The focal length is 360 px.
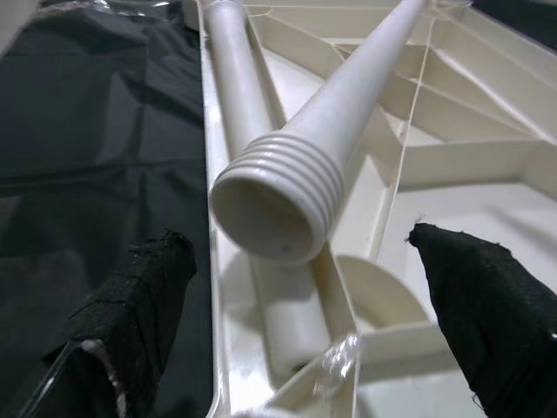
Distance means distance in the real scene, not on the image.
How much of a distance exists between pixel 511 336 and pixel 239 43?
30.8 centimetres

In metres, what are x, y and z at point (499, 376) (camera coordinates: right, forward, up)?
(0.041, 0.068, -0.032)

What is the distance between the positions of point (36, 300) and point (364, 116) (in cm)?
18.7

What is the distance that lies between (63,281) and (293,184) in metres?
0.140

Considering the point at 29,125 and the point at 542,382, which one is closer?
the point at 542,382

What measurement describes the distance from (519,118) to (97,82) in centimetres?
37.6

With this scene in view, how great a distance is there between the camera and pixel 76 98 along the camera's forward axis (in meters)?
0.299

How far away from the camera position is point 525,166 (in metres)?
0.245

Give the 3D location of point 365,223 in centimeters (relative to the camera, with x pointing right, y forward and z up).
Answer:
(4.7, 20.5, -0.8)

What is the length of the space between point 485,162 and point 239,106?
170 millimetres

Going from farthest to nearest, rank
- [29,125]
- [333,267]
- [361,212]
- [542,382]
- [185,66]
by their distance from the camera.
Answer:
1. [185,66]
2. [29,125]
3. [361,212]
4. [333,267]
5. [542,382]

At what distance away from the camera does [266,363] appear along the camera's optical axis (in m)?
0.141

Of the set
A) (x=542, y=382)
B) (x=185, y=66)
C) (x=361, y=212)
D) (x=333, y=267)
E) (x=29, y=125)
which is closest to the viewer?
(x=542, y=382)

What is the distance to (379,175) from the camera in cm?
23.7

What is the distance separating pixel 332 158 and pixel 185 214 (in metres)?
0.117

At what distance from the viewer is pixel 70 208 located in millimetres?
214

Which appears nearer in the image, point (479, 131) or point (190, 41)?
point (479, 131)

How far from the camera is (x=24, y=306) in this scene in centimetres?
17.0

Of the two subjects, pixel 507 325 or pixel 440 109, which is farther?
pixel 440 109

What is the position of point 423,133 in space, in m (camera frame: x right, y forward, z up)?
(0.111, 0.283, 0.061)

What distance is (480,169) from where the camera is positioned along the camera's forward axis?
0.785 ft

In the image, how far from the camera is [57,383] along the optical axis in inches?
2.08

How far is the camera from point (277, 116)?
247 millimetres
